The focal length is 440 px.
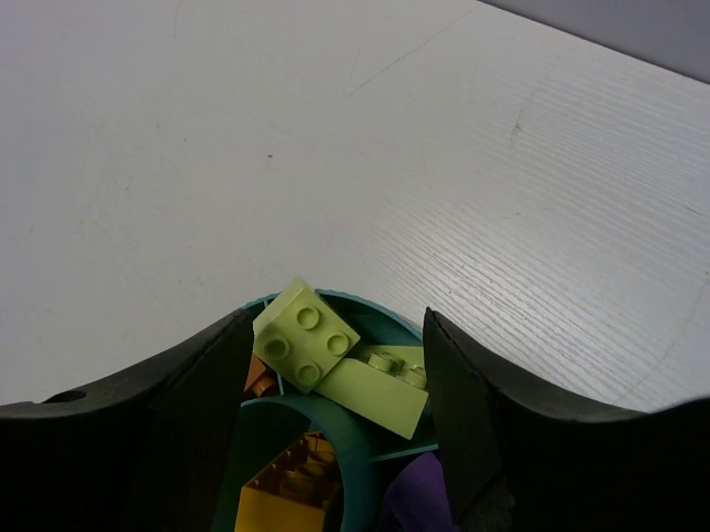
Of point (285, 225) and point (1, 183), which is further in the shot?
point (1, 183)

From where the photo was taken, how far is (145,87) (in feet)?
1.291

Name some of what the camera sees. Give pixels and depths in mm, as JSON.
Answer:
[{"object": "yellow brick", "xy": [283, 500], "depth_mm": 150}]

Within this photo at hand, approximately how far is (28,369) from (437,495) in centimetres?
38.3

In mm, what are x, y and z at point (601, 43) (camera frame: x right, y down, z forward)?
(149, -139, 260)

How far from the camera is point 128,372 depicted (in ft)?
0.300

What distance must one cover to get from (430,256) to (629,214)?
0.361 ft

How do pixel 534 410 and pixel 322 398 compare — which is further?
pixel 322 398

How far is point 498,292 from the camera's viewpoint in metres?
0.249

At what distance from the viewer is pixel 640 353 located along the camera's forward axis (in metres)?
0.219

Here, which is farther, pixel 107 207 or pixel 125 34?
pixel 125 34

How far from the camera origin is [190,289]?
32.7cm

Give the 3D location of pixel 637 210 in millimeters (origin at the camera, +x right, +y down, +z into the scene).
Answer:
(152, -34, 233)

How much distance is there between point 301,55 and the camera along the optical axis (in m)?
0.337

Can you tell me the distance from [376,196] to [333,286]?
0.066 metres

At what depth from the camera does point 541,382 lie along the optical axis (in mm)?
88

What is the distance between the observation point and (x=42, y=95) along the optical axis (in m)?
0.448

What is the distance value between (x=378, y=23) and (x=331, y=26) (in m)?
0.040
